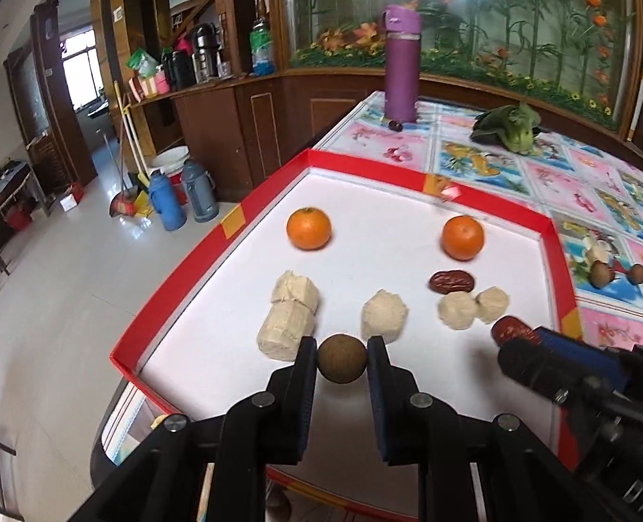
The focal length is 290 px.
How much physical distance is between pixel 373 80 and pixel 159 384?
4.360 feet

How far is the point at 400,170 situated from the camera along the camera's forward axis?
0.259m

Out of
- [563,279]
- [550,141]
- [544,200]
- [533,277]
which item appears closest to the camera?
[563,279]

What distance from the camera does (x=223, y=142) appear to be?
1383mm

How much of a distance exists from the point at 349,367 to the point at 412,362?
0.062 metres

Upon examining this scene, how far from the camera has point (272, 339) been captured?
142 millimetres

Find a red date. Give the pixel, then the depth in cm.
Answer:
(452, 282), 17.5 cm

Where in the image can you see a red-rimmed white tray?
(555,246)

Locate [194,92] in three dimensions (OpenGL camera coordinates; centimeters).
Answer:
(-65.7, 86.0, -119.6)

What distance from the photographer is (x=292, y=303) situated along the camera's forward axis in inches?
6.00

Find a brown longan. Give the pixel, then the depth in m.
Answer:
[341, 357], 0.106 m

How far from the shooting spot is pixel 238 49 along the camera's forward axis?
112.1 cm

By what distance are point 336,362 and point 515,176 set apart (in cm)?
37.2

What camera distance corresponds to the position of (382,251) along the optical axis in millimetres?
213

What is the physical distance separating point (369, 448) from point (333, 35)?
1482 millimetres

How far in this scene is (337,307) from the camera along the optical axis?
0.179 m

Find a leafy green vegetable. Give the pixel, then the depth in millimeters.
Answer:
(512, 128), 350 millimeters

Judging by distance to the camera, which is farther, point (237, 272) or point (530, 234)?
point (530, 234)

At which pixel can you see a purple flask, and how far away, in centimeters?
[402, 65], 39.5 centimeters

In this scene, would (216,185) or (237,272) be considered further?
(216,185)

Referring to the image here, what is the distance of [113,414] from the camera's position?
128 millimetres

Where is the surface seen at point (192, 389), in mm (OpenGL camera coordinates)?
(-75, -73, -143)
